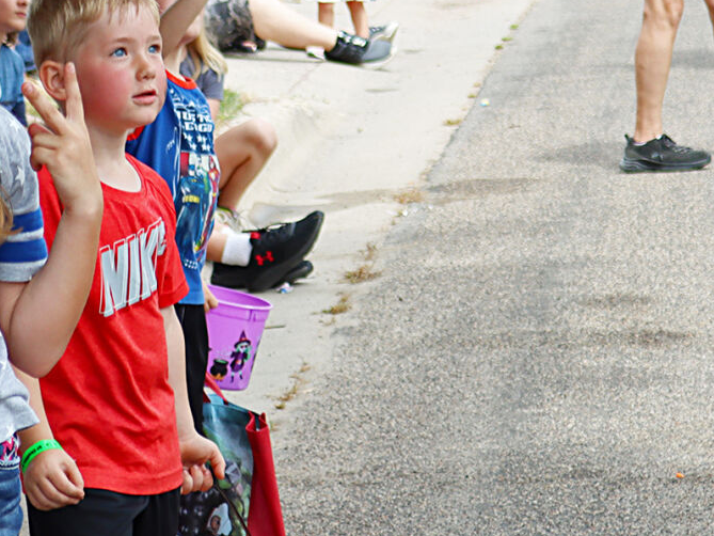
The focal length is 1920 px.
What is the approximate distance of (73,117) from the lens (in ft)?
9.45

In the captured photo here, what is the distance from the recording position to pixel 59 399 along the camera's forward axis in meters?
3.25

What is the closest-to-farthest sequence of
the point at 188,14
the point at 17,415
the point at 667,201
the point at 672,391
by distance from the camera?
the point at 17,415 → the point at 188,14 → the point at 672,391 → the point at 667,201

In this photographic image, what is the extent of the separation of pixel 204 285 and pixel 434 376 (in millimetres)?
1659

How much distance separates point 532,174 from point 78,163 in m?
5.37

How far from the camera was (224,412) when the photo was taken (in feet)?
14.2

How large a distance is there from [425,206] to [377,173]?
75 centimetres

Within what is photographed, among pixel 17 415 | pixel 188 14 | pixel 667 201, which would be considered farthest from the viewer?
pixel 667 201

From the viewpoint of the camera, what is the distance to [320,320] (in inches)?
254

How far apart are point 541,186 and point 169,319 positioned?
4654mm

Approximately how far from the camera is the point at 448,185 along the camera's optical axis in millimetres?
8098

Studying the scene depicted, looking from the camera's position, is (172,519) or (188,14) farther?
(188,14)

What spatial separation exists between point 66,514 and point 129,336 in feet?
1.02

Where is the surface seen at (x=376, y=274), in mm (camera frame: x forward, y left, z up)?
(6913, -69, -24)

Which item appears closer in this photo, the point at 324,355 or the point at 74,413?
the point at 74,413

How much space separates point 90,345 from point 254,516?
1.16 m

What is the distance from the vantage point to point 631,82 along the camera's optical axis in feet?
31.9

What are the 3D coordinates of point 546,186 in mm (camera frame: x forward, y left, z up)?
(7874, -778, 335)

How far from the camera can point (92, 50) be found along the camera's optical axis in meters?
3.28

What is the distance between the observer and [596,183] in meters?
7.85

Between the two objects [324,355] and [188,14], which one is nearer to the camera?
[188,14]

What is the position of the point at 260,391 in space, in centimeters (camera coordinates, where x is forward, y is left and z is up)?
(582, 29, -37)

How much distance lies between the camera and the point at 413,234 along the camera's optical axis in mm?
7404
